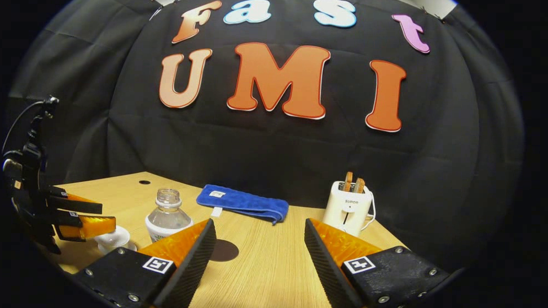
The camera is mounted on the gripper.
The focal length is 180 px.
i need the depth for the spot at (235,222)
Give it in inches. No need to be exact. 18
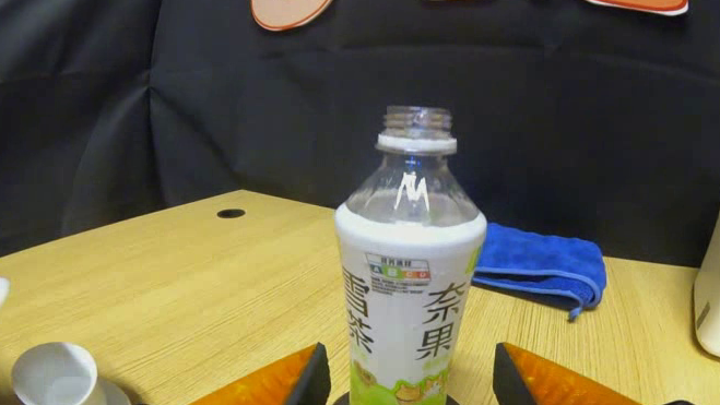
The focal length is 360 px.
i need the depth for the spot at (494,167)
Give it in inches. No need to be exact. 17
